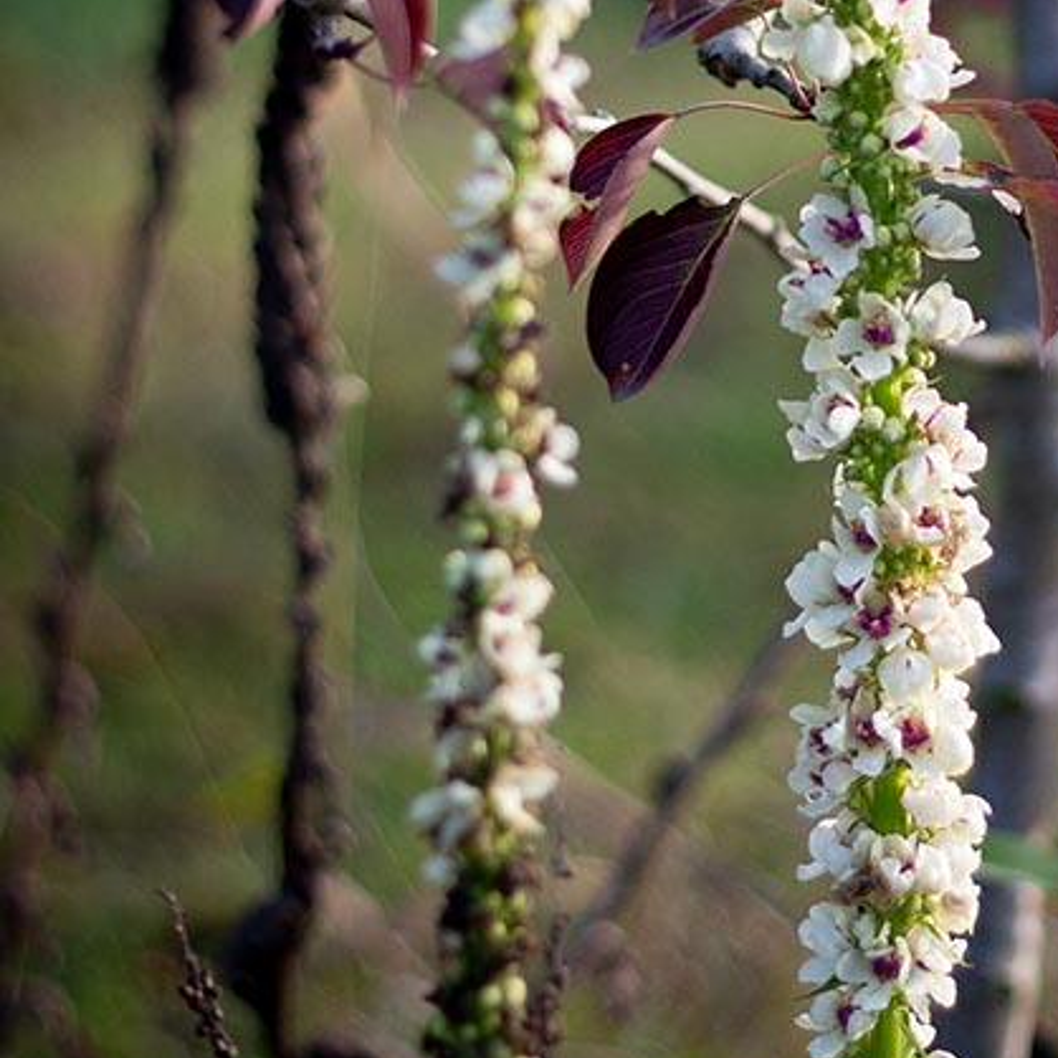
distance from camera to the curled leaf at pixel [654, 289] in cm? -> 69.3 centimetres
